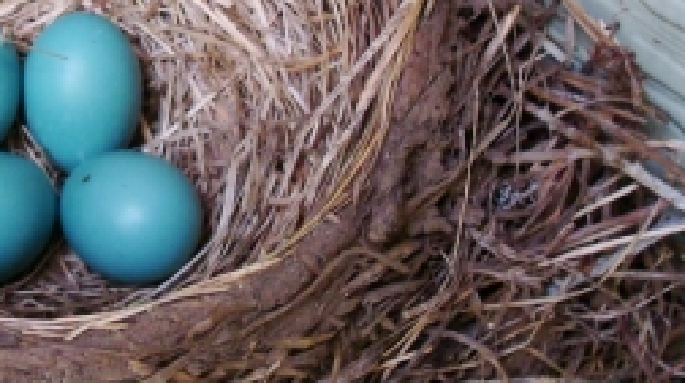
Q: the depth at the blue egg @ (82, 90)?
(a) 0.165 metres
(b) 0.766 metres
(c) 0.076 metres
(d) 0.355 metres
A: d
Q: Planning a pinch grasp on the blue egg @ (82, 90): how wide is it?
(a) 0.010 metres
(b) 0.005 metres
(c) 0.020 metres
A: c
